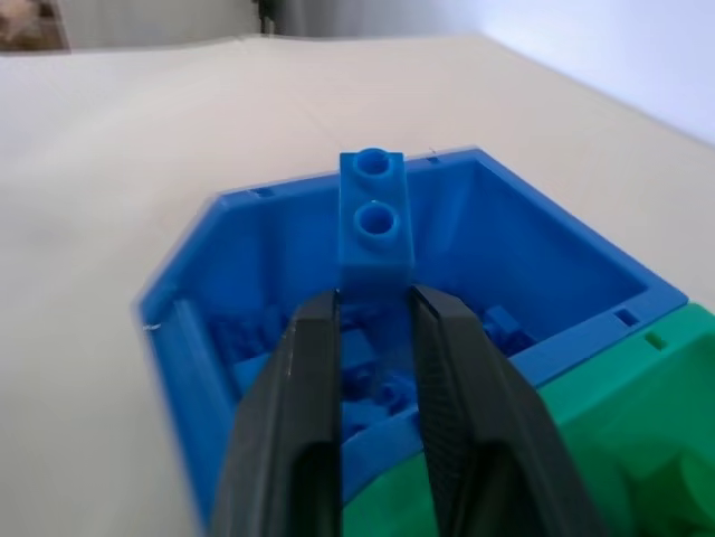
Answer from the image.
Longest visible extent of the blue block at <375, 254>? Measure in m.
0.039m.
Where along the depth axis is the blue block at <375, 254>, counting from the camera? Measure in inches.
3.9in.
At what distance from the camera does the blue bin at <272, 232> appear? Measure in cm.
18.7cm.
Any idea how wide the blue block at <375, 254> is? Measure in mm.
16mm.
